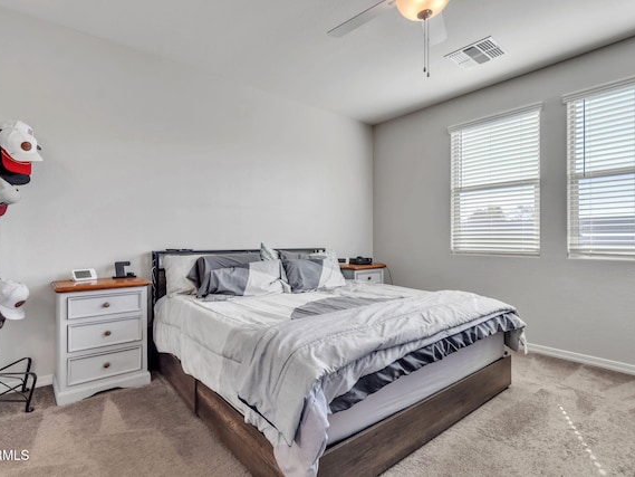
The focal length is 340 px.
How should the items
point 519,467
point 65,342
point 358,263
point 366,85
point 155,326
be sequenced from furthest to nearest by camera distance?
point 358,263
point 366,85
point 155,326
point 65,342
point 519,467

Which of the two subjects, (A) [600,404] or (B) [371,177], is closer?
(A) [600,404]

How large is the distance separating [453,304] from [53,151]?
10.1 ft

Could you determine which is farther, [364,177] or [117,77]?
[364,177]

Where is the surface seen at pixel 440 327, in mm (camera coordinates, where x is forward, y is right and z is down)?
(1879, 663, 484)

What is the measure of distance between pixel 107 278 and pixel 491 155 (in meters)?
3.93

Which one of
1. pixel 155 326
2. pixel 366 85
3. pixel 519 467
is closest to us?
pixel 519 467

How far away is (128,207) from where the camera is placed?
2.86 m

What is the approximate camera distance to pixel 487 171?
383 cm

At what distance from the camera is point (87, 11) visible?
2410 mm

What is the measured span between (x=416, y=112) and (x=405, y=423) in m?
3.79

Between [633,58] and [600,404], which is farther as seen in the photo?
[633,58]

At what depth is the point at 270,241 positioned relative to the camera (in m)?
3.81

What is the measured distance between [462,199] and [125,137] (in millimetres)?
3539

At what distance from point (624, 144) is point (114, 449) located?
4.27 metres

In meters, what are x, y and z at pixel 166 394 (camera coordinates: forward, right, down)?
(2.39, -1.07, 1.11)

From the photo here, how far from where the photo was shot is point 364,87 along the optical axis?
147 inches

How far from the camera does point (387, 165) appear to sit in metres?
4.78

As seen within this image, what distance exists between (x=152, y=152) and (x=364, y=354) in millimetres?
2574

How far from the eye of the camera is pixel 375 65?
3246 millimetres

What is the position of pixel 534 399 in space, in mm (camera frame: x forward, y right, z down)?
(2397, 1480, 1101)

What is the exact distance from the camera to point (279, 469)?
54.3 inches

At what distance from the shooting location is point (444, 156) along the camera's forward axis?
415 cm
